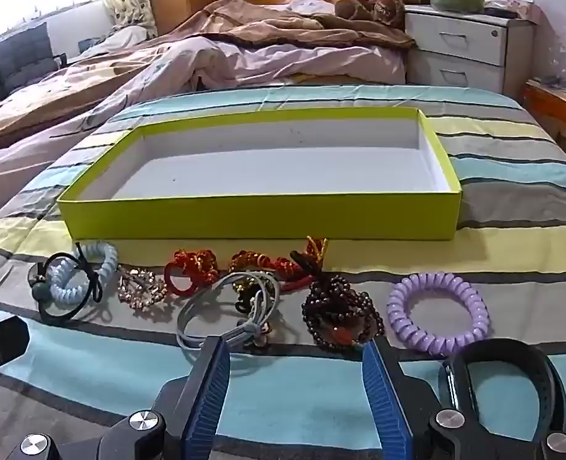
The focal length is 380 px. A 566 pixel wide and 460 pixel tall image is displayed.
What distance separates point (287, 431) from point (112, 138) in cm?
43.0

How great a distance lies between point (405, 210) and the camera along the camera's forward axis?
0.212 metres

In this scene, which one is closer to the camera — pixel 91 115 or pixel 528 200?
pixel 528 200

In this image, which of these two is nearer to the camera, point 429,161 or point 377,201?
point 377,201

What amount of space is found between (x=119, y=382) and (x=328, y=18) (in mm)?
1536

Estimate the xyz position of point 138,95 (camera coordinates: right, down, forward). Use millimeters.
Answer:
(-319, -299, 760)

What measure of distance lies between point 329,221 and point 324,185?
0.067 meters

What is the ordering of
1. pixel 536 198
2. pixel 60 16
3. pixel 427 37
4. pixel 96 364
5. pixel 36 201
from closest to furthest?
pixel 96 364, pixel 536 198, pixel 36 201, pixel 427 37, pixel 60 16

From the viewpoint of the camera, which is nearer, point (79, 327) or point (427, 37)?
point (79, 327)

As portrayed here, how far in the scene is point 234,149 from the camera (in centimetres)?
35.6

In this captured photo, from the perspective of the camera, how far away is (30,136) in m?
0.746

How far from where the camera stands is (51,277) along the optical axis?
0.741ft

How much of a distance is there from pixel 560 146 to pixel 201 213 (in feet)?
4.881

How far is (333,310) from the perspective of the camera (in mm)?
173

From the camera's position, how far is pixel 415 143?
326mm

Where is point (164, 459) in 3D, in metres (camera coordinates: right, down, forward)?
(-0.026, 0.048, 0.068)

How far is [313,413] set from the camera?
14.1 cm

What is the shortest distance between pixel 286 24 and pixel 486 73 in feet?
2.497

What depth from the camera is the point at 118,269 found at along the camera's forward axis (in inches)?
9.10

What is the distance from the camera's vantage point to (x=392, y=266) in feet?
0.687

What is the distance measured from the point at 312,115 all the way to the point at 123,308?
23.6 cm

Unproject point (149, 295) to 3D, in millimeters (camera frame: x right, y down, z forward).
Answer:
(-79, 38, 211)

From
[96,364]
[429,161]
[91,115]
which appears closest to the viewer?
[96,364]
